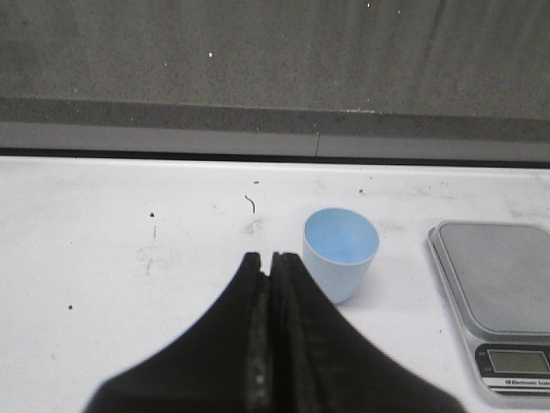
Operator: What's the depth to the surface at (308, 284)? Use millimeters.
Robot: The depth is 102 millimeters.
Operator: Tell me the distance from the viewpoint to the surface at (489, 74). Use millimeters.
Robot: I'd estimate 674 millimeters.
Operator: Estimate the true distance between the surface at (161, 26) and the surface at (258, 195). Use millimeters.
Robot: About 378 millimeters apart.
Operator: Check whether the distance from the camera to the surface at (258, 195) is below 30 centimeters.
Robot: no
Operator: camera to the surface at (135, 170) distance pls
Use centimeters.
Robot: Somewhere near 58.8 centimeters.
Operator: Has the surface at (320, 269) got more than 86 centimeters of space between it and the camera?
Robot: no
